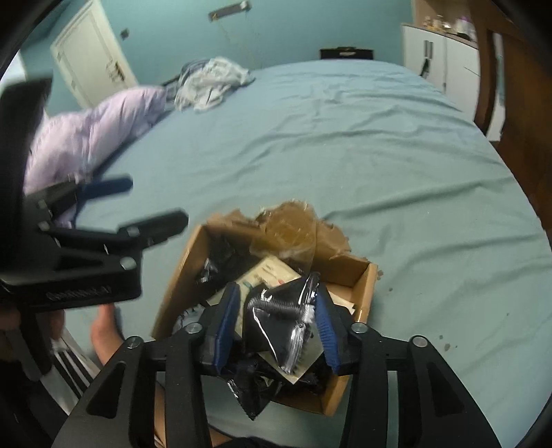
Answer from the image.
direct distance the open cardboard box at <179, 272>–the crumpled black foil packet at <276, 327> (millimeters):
73
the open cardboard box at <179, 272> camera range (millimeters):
134
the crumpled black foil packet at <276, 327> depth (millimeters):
111
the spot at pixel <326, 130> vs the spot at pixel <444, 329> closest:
spot at pixel <444, 329>
